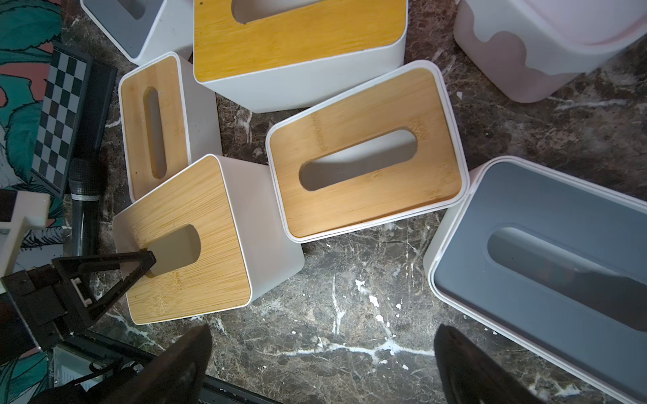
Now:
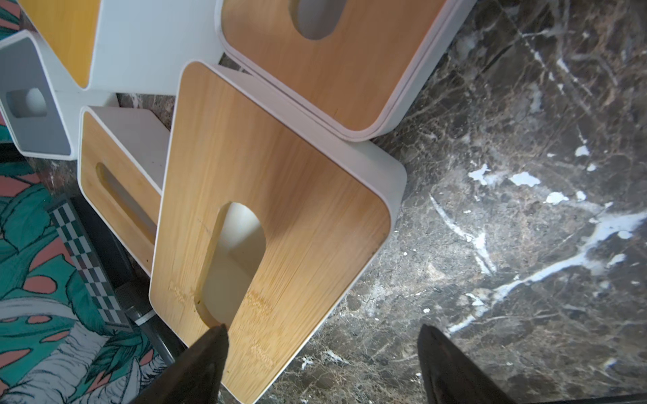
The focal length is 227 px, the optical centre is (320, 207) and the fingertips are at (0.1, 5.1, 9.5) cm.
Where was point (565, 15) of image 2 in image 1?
[423, 249]
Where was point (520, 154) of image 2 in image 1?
[379, 289]
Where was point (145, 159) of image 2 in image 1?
[192, 120]
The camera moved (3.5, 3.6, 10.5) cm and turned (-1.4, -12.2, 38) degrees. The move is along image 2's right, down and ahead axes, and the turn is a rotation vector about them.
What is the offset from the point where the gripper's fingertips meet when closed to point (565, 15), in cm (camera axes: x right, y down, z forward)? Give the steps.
Same point in image 1: (423, 249)
Lens distortion: small, but non-square pixels can throw off triangulation
Depth by eye ≈ 12.0 cm
Right of the camera ≈ 13.0 cm
Down from the camera ≈ -9.5 cm
From the fingertips = (right, down, depth) - fingertips = (13.0, -9.5, 12.0) - (0.1, 5.1, 9.5) = (12.9, -14.6, 2.5) cm
Would closing now pinch that exact spot? no
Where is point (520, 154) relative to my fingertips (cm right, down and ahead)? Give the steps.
Same point in image 1: (379, 289)
Lens distortion: small, but non-square pixels can throw off triangulation
Depth by eye ≈ 14.3 cm
Right of the camera ≈ 12.7 cm
Down from the camera ≈ -3.1 cm
From the fingertips = (right, down, depth) - fingertips = (12.7, -3.1, 14.3) - (0.1, 5.1, 9.5) = (12.6, -8.2, 4.8) cm
Would closing now pinch that exact spot? no
